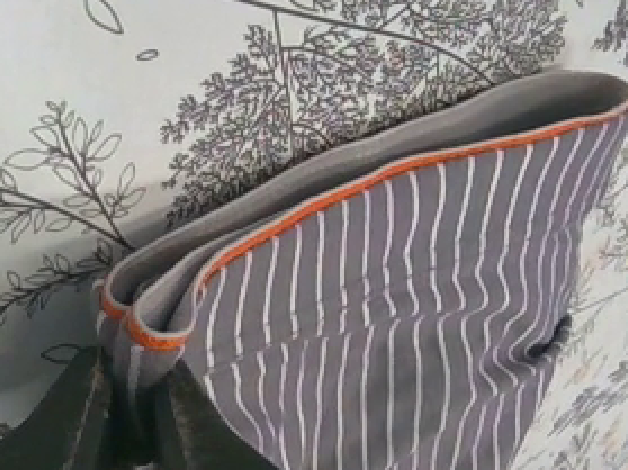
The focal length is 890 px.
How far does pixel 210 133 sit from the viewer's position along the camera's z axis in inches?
5.92

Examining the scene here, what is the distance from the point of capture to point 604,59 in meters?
0.248

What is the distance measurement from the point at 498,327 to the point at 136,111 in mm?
123

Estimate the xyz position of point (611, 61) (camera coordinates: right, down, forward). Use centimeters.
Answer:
(7.7, -4.5, 25.3)

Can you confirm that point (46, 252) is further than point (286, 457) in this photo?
No

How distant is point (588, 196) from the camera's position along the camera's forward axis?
0.726ft

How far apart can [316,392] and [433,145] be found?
5.9 centimetres

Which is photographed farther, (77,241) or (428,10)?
(428,10)

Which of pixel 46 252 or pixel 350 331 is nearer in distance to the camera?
pixel 46 252

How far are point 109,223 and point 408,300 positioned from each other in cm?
8.2

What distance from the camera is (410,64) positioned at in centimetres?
18.4

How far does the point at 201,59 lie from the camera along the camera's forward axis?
14.1 centimetres

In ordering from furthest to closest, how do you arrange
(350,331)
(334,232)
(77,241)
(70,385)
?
(350,331)
(334,232)
(77,241)
(70,385)

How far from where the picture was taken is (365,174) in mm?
171

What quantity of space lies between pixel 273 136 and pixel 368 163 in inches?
0.98

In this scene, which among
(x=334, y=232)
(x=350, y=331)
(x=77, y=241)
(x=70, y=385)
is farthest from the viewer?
(x=350, y=331)

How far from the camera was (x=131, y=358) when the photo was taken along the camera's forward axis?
131mm

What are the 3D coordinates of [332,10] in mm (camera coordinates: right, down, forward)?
(3, -39, 159)

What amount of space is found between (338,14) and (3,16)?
0.222 feet

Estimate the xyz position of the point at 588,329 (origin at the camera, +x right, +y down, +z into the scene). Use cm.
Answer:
(10.0, 3.6, 35.1)

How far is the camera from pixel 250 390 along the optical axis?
18.2 cm

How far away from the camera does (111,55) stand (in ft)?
0.417

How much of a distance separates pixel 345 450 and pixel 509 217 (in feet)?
0.219
